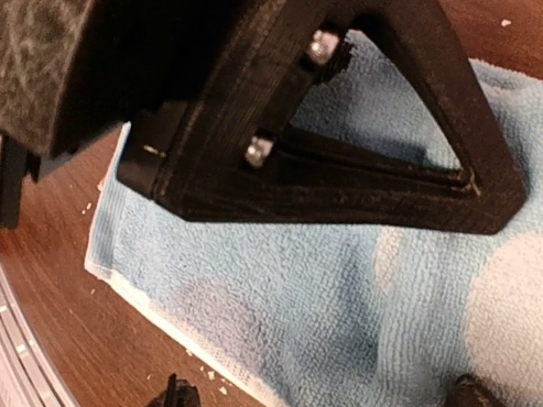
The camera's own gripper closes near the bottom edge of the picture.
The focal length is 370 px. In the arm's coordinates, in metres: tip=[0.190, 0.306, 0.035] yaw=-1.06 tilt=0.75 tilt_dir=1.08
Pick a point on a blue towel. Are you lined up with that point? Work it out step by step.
Blue towel: at (345, 325)
Going straight down, the gripper lands at: (337, 391)
Error right in the picture ≈ 0.003 m
Error up in the picture ≈ 0.021 m
Picture right, in the arm's axes = (cos(yaw), sin(yaw)) = (cos(-1.06), sin(-1.06)) = (0.489, -0.872)
Picture up, in the arm's axes = (-sin(yaw), cos(yaw)) = (0.872, 0.489)
Move = error right · picture right + error up · picture up = 0.003 · (0.489, -0.872) + 0.021 · (0.872, 0.489) = (0.020, 0.008) m
Target = tip + move = (0.190, 0.306) + (0.020, 0.008) = (0.210, 0.314) m
Distance to move = √(0.020² + 0.008²) = 0.022 m
Lined up (within 0.02 m)? 0.022 ≥ 0.02, so no
